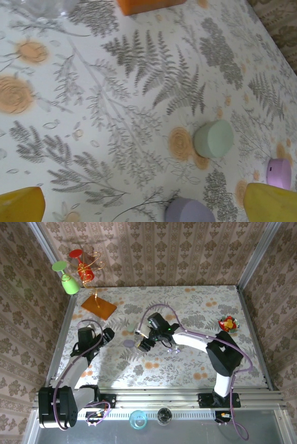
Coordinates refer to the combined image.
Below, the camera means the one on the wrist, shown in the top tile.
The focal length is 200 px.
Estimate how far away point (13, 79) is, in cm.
14.6
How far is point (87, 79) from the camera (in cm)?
18.0
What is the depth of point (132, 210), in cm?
18.6
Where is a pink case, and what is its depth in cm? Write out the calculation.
Location: (280, 173)
Opposite edges: (267, 173), (291, 174)
Span in pixels = √((291 - 267)² + (174 - 173)²) = 24 px
Real span ≈ 4.2 cm
Distance = focal length · real span / span in pixels = 200 · 4.2 / 24 = 35.0 cm
